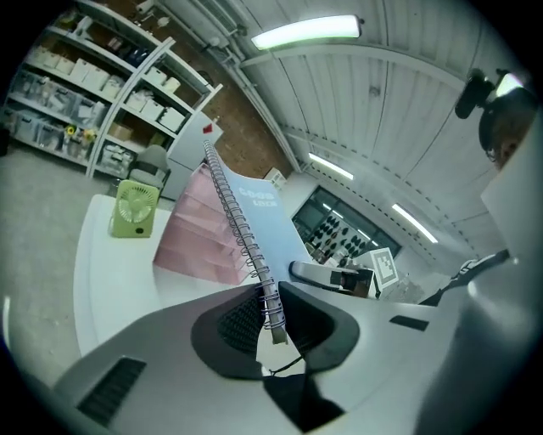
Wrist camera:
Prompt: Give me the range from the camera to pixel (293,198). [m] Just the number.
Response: 4.60

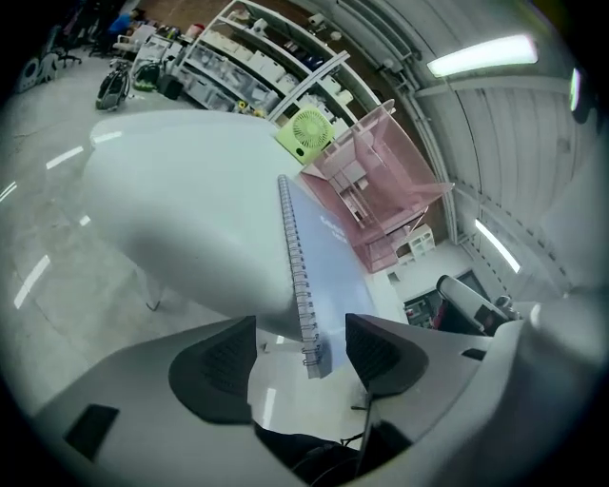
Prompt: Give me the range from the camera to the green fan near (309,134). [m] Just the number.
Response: 0.36

